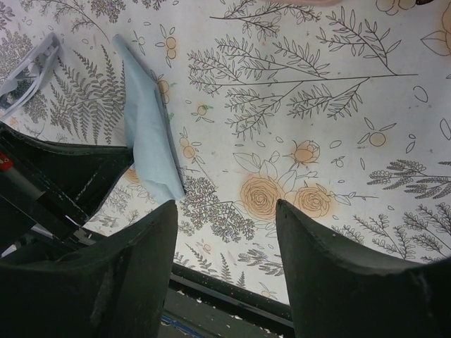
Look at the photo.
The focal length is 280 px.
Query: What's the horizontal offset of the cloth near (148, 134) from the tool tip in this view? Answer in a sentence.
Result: Measured left/right from the fingertips, the cloth sits 2.8 inches to the left.
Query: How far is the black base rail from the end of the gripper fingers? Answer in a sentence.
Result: The gap from the gripper tips to the black base rail is around 7.9 inches.
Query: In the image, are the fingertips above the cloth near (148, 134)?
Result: No.
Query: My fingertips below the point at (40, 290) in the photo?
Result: No.
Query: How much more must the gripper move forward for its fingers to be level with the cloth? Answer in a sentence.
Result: Ignoring sideways offset, the cloth is ahead of the fingertips along the gripper's pointing direction by 4.4 inches.
